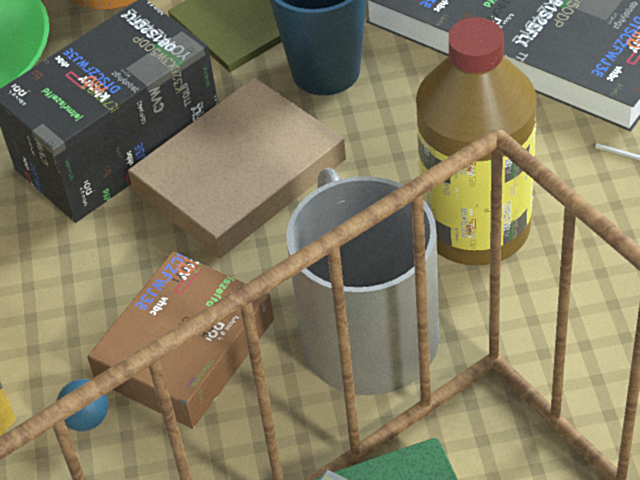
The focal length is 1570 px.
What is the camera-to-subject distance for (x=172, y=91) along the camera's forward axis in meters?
0.992

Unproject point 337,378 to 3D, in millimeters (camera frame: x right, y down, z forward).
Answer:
(10, 79, 894)

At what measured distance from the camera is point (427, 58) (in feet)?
3.503

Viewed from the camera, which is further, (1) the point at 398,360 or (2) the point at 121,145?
(2) the point at 121,145

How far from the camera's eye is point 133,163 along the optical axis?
1.004 metres

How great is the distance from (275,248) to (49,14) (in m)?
0.280

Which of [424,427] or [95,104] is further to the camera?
[95,104]

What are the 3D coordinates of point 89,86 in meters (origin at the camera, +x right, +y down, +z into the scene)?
(-0.143, -0.095, 0.975)

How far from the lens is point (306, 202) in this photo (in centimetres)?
86.6

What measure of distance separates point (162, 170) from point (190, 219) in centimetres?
4.5

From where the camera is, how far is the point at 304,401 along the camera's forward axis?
2.952ft

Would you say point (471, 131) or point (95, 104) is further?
point (95, 104)

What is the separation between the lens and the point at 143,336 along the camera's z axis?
904mm

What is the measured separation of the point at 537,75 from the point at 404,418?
0.902 ft

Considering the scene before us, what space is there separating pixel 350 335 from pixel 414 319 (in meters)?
0.036

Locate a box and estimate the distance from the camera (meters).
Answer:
(105, 106), 0.962 meters

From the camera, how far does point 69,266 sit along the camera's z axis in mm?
976

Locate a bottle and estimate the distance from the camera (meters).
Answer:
(460, 118), 0.866 meters

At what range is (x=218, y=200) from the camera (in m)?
0.973
